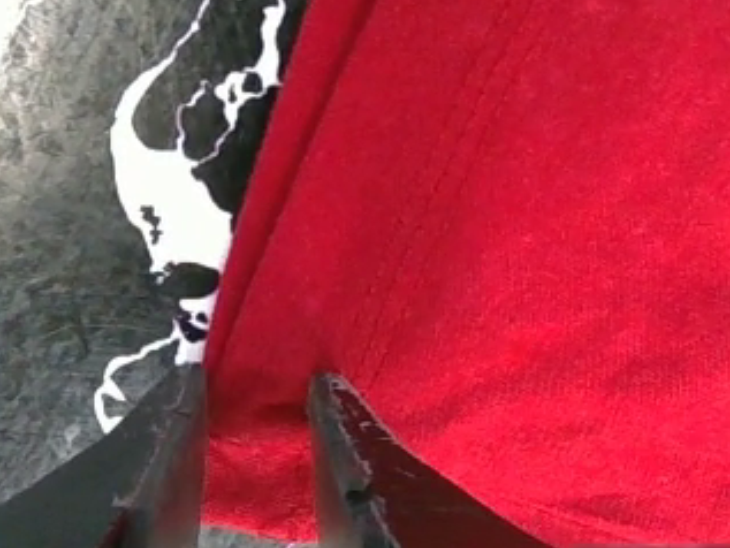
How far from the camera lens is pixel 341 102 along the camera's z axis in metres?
0.13

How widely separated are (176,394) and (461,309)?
0.05 metres

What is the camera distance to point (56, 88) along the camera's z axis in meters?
0.13

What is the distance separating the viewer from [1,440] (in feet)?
0.51

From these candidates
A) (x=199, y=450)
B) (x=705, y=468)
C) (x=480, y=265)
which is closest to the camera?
(x=199, y=450)

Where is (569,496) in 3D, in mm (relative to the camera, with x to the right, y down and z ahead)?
(37, 40, 166)

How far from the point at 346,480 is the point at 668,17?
0.08m

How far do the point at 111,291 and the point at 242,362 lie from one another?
25 mm

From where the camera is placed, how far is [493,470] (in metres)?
0.16

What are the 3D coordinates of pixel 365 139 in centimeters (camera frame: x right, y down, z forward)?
(0.0, -2.0, 13.3)

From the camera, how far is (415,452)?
0.16m

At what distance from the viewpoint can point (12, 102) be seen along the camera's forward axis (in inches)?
5.04

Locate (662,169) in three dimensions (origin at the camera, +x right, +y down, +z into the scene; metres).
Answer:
(0.044, -0.016, 0.140)

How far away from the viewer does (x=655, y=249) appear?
0.15 meters

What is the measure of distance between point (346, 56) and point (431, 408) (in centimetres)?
6.0

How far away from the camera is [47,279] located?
0.465ft

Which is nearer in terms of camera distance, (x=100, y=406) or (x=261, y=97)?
(x=261, y=97)

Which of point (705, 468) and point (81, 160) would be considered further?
point (705, 468)

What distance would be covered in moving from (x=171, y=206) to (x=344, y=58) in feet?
0.12

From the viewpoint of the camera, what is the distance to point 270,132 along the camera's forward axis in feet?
0.43

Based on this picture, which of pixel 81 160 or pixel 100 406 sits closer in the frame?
pixel 81 160

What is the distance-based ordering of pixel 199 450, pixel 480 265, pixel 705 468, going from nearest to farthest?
1. pixel 199 450
2. pixel 480 265
3. pixel 705 468

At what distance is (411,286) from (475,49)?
0.124 ft
